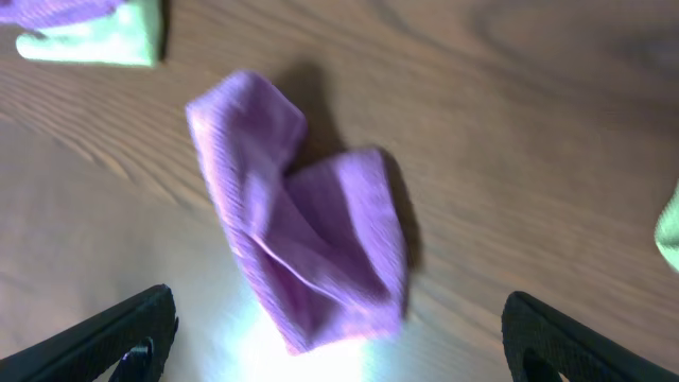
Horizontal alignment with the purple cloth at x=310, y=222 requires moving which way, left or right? From what I can see, left.
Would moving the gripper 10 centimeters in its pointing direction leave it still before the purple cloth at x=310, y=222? Yes.
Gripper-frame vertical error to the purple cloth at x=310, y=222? Go 7.8 centimeters down.
